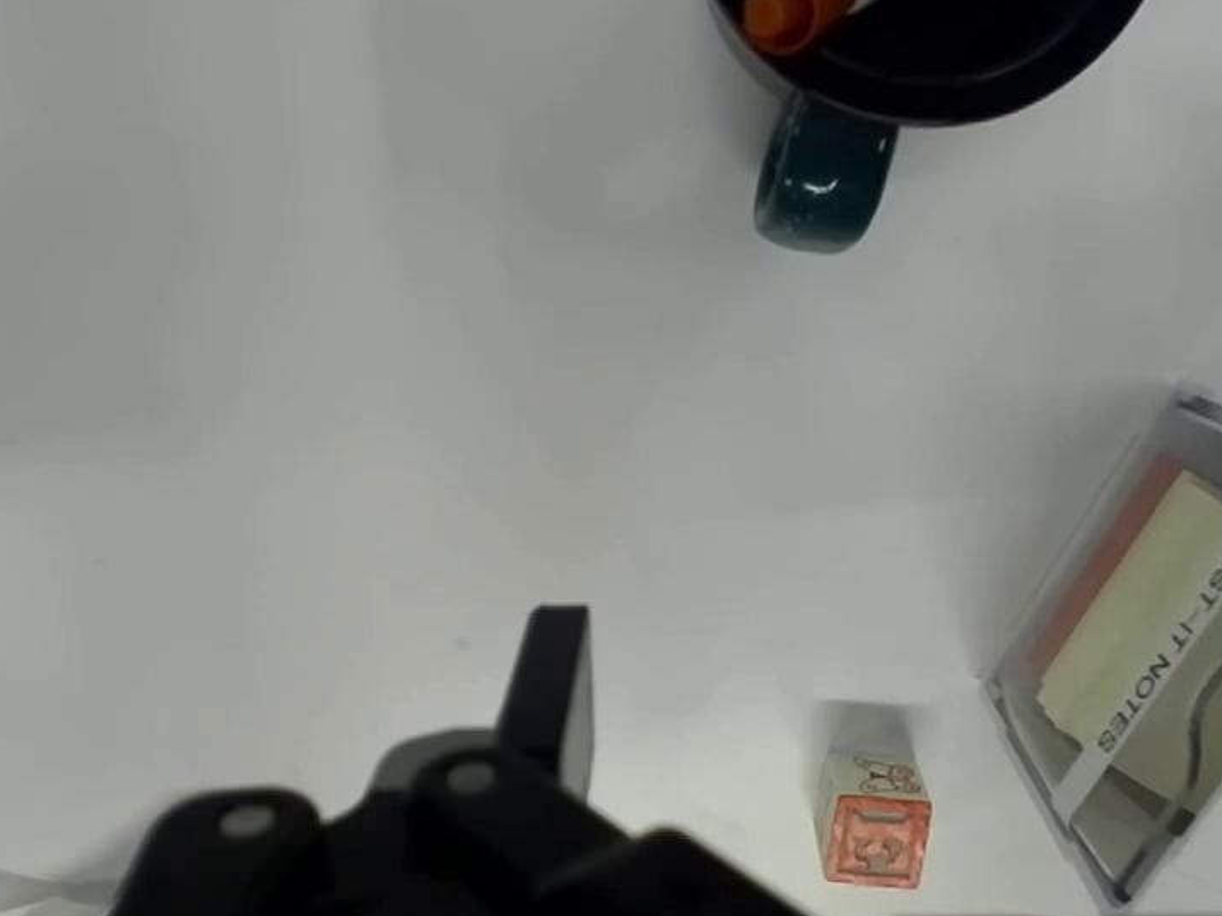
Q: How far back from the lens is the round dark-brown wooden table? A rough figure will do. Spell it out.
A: No round dark-brown wooden table visible.
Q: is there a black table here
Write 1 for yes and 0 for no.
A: 0
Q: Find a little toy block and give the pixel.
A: (877, 839)
